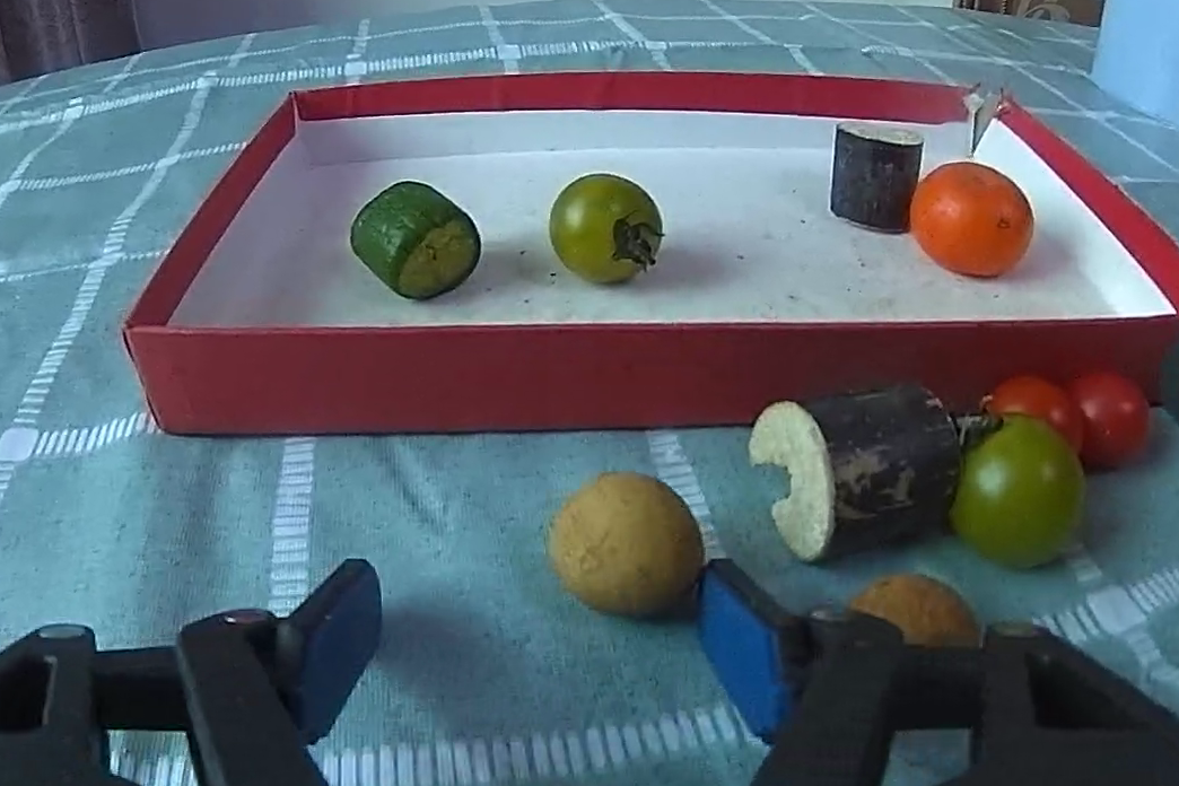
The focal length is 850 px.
To grasp the yellow fruit seen at column 622, row 542, the gripper must open about 2.8 centimeters.
Looking at the yellow fruit seen at column 622, row 542 and the dark cut cylinder seen at column 874, row 159, what sits nearer the lens is the yellow fruit.
Between the red tray seen at column 735, row 190 and the green round fruit seen at column 1018, row 506, the distance is 19.5 centimeters.
Weighing the orange seen at column 968, row 216 against the red tray seen at column 735, row 190 for camera distance, the nearer is the orange.
